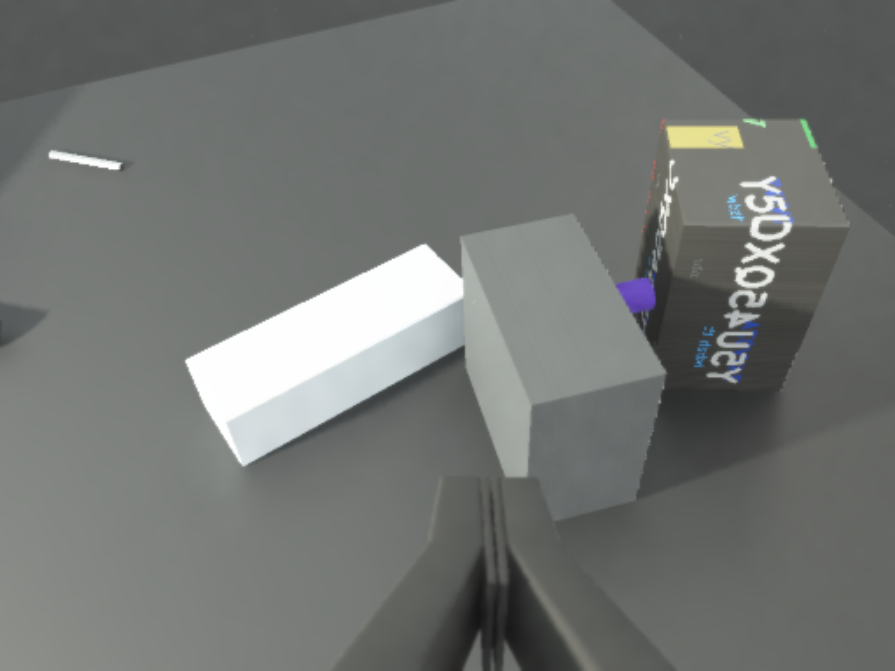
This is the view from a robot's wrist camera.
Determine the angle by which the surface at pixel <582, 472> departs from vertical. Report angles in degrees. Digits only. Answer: 0
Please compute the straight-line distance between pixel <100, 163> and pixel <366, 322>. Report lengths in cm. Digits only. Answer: 22.3
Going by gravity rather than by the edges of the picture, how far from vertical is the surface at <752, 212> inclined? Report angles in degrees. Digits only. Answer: 90
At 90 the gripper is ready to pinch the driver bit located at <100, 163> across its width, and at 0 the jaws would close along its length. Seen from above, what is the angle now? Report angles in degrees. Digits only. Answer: 17
